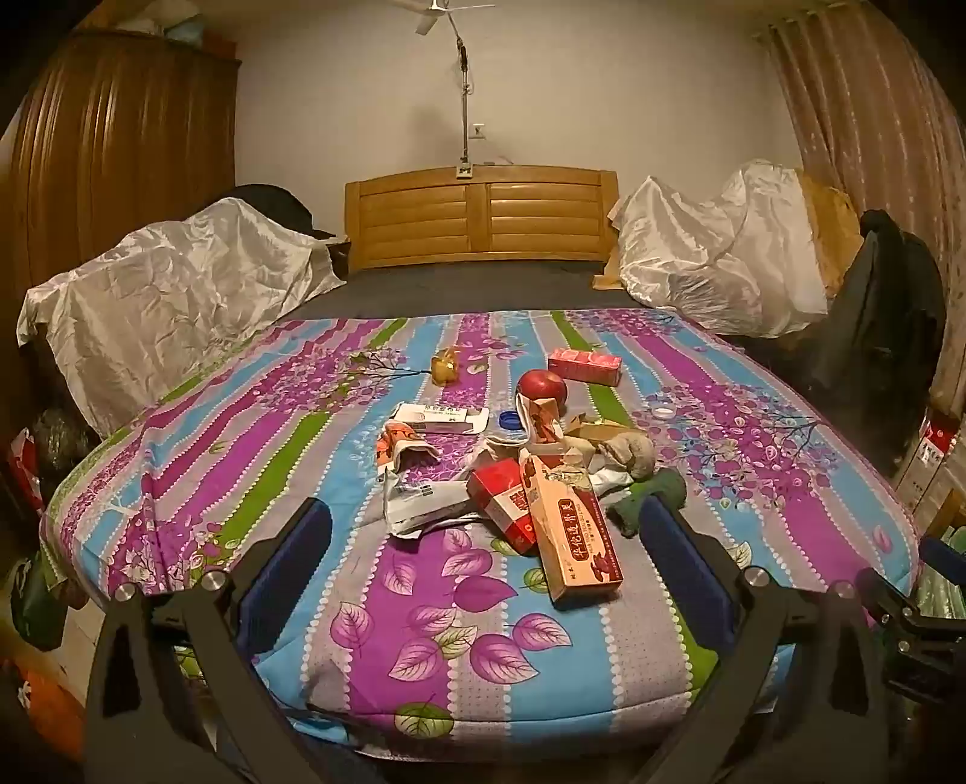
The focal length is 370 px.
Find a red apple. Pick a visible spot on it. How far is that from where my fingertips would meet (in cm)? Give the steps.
Where the fingertips would meet: at (486, 495), depth ≈ 13.1 cm
Red apple: at (538, 385), depth ≈ 52.3 cm
Ahead = object depth - fingertip depth = 52.3 - 13.1 = 39.2 cm
Right of the fingertips ≈ 7.3 cm
Down from the fingertips ≈ -5.5 cm
Straight-line distance = sqrt(ahead^2 + right^2 + down^2) = sqrt(39.2^2 + 7.3^2 + (-5.5)^2) = 40.3 cm
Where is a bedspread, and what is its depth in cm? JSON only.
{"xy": [441, 643], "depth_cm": 22.6}
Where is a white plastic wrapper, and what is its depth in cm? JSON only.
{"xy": [732, 260], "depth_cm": 122.7}
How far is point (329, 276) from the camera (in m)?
1.580
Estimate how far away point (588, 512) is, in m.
0.298
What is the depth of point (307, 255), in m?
1.419
